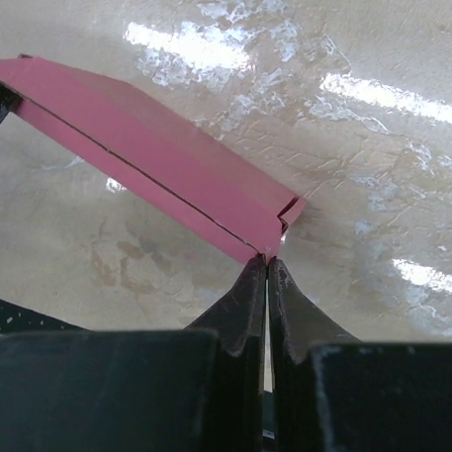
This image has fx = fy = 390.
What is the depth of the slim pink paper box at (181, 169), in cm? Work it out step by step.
Real size ≈ 12.4 cm
Edge pixels: (12, 58), (281, 235)
Apparent size = sqrt((281 - 12)^2 + (235 - 58)^2) = 322 px
Distance from the camera = focal length * real size / apparent size = 390 * 12.4 / 322 = 15.0 cm
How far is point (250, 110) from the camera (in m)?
0.224
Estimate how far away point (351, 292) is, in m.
0.234
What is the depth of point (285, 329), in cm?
8.0
